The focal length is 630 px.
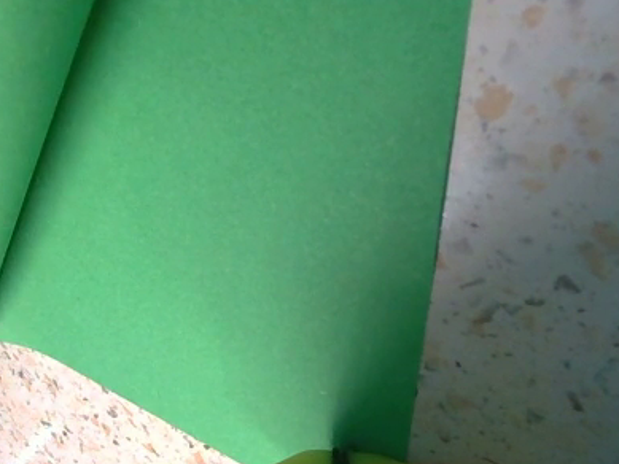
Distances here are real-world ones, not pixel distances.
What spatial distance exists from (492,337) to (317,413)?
0.106ft

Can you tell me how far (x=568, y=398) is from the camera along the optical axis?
6.6cm

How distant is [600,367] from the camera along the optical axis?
0.206 feet

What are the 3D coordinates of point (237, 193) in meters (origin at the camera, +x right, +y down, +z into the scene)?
(-0.009, -0.005, 0.082)

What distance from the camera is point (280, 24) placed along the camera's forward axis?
68 mm

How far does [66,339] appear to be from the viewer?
4.84 inches

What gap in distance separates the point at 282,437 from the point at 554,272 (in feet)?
0.176

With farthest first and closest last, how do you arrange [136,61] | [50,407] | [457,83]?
[50,407]
[136,61]
[457,83]

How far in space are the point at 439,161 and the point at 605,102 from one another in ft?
0.056

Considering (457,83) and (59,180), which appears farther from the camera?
(59,180)

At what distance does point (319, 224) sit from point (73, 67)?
0.042m

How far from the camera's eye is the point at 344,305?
7.9cm

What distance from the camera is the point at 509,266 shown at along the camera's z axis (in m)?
0.064

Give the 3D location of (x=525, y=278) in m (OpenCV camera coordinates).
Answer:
(0.023, 0.005, 0.064)

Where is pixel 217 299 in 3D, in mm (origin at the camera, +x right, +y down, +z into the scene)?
(-14, 10, 92)

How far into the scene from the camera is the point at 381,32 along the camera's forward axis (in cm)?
6.2

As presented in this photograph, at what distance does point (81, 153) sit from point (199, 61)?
1.16 inches

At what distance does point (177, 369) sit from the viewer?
0.106 m

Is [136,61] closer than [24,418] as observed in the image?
Yes

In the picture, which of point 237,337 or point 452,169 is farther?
point 237,337

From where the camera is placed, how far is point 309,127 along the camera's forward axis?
0.234 feet

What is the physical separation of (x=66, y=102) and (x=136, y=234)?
0.85 inches

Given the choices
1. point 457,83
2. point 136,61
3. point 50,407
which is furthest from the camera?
point 50,407
